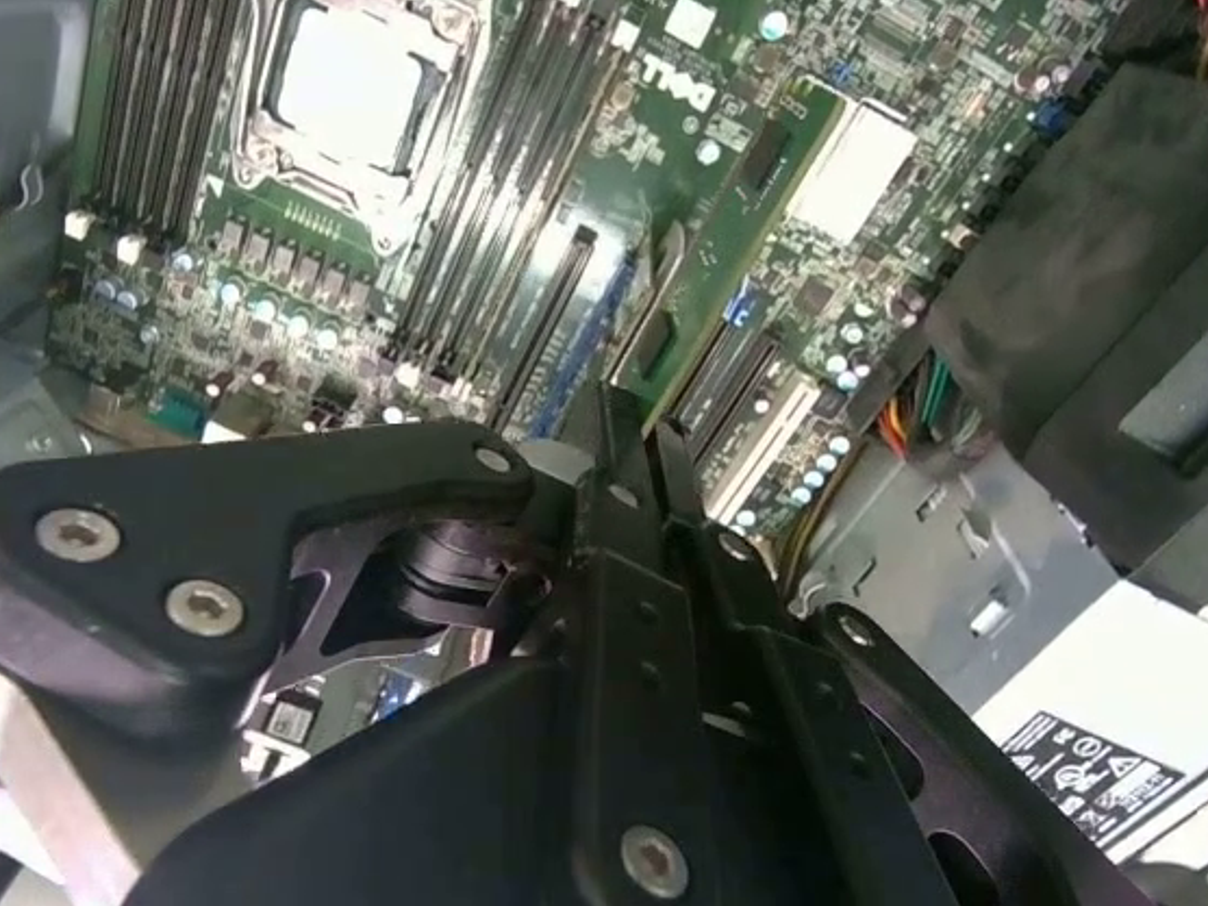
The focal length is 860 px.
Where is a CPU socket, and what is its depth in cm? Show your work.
Location: (366, 59)
Edge pixels: (247, 83), (461, 119)
Apparent span = √((461 - 247)² + (119 - 83)²) = 217 px
Actual span ≈ 7.6 cm
Distance = focal length · actual span / apparent span = 860 · 7.6 / 217 = 30.1 cm
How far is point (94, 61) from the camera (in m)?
0.302
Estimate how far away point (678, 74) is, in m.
0.290
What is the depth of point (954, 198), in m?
0.303
